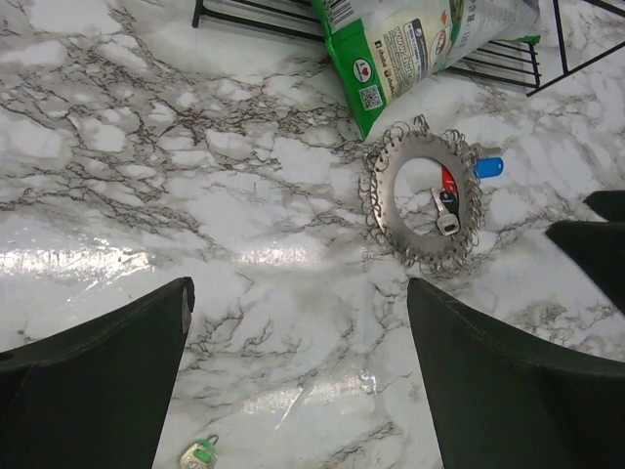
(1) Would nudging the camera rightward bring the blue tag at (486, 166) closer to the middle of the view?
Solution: yes
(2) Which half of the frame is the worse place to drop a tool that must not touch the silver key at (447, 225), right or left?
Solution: right
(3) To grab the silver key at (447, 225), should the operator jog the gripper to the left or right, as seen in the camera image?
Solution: right
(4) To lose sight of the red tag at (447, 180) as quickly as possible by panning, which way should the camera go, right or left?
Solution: left
